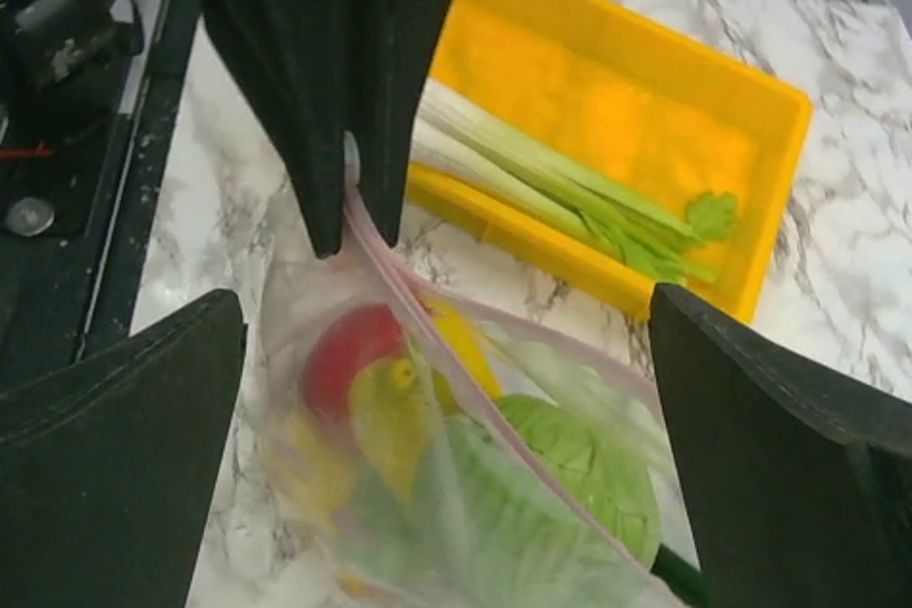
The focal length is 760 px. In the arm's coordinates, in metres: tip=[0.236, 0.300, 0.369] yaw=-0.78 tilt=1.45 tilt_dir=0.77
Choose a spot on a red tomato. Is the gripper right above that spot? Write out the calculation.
Red tomato: pixel (364, 335)
Going straight down, the gripper lands at: (356, 560)
Gap right in the image ~ -0.013 m
Gap up in the image ~ 0.022 m
Image right, in the arm's axes = (cos(yaw), sin(yaw)) = (cos(-0.78), sin(-0.78)) = (0.711, -0.703)
Image up, in the arm's axes = (-sin(yaw), cos(yaw)) = (0.703, 0.711)
Move = gap right * image right + gap up * image up = -0.013 * (0.711, -0.703) + 0.022 * (0.703, 0.711) = (0.006, 0.025) m
New position = tip + move = (0.236, 0.300) + (0.006, 0.025) = (0.242, 0.325) m
Length of the move = sqrt(0.006**2 + 0.025**2) = 0.026 m
Lined up (within 0.02 m)? 0.026 >= 0.02, so no
